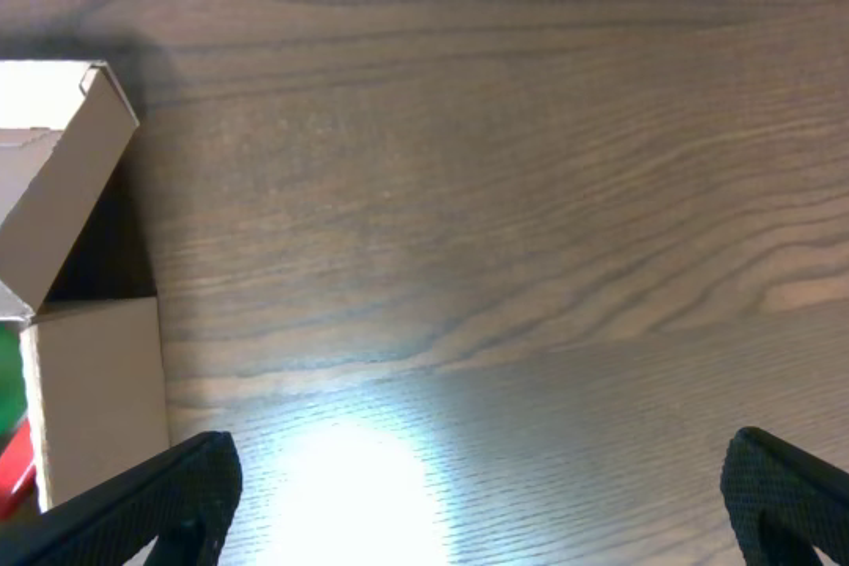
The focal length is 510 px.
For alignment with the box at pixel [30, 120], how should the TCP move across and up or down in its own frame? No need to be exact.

That's 26 cm to the left and 3 cm up.

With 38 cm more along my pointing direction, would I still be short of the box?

no

